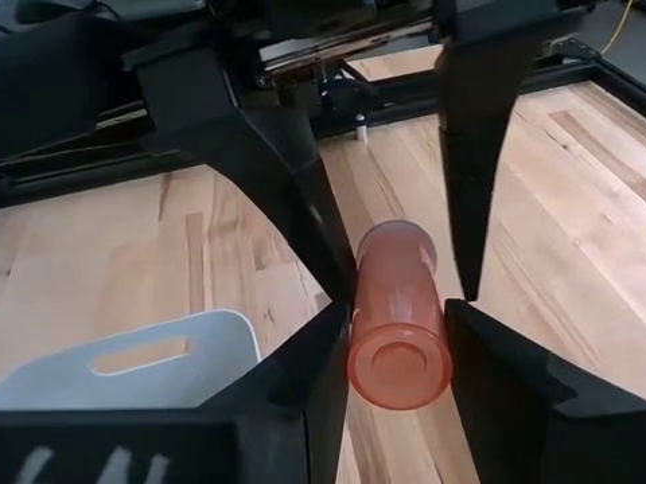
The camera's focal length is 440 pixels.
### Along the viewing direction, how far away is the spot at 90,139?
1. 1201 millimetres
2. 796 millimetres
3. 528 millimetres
3. 528 millimetres

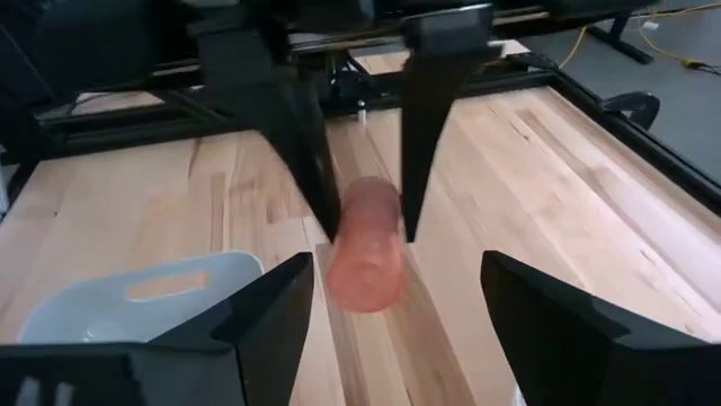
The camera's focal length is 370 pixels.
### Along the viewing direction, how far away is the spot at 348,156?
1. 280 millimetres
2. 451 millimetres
2. 451 millimetres

